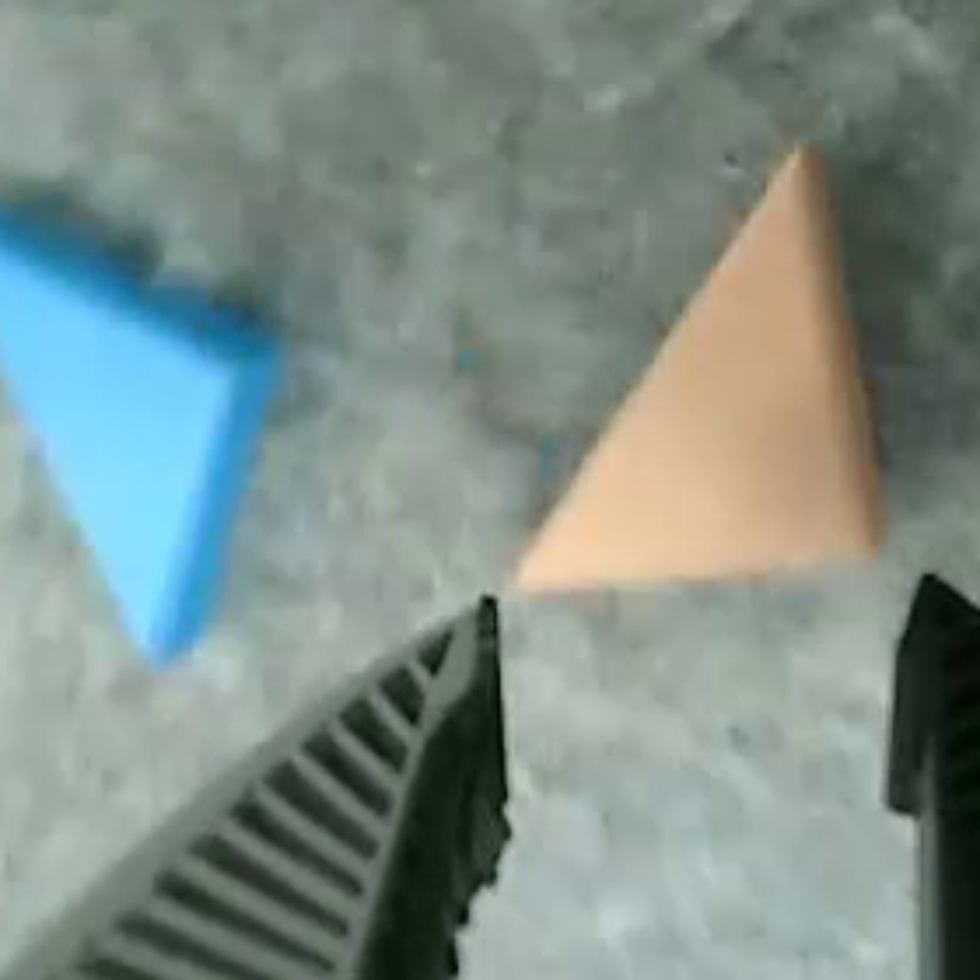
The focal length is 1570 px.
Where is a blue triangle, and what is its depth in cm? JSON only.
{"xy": [124, 411], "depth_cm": 16.6}
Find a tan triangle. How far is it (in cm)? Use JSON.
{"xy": [726, 432], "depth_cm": 14.8}
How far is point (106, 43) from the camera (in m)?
0.163
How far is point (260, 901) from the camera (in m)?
0.096
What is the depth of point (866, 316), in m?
0.149
